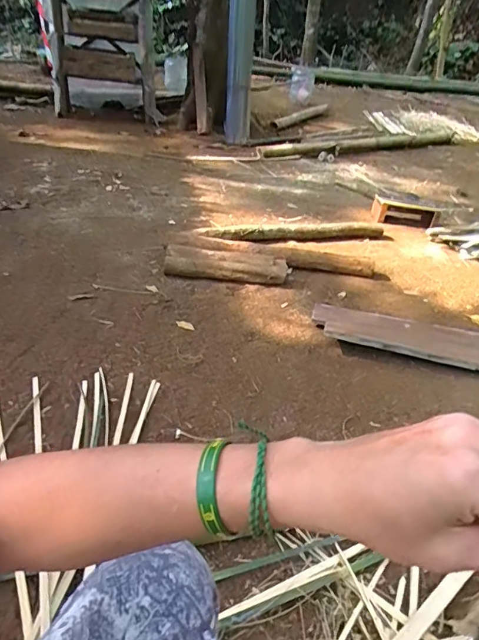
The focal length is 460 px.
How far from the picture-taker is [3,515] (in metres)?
0.28

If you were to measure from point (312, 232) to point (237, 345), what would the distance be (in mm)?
998

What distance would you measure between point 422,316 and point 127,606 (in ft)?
5.22

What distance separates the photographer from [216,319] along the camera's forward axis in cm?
158.4

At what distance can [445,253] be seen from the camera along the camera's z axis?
2299 millimetres

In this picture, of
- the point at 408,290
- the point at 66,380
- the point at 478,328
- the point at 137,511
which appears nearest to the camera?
the point at 137,511

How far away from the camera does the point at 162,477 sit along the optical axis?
0.918 ft

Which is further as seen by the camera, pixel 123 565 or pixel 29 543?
pixel 123 565

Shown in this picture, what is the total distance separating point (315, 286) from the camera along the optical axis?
186.7 cm

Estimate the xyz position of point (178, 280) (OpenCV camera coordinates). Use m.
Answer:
(-0.241, -0.155, 1.802)

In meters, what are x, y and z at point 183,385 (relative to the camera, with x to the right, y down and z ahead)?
(-0.158, 0.185, 1.297)

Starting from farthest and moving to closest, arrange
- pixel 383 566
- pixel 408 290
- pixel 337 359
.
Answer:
pixel 408 290 > pixel 337 359 > pixel 383 566

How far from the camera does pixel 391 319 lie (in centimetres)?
163.9

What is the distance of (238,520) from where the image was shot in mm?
269

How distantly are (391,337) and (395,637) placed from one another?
88.0cm

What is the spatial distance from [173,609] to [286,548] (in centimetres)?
55.3

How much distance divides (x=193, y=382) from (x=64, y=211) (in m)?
1.55

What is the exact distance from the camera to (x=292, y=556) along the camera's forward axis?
87.2 cm

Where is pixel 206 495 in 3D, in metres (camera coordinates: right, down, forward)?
(-0.019, 0.102, 0.269)

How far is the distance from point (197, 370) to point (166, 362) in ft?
0.32

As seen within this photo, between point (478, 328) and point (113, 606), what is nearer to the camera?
point (113, 606)

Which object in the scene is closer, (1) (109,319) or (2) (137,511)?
(2) (137,511)

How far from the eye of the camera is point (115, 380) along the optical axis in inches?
50.63
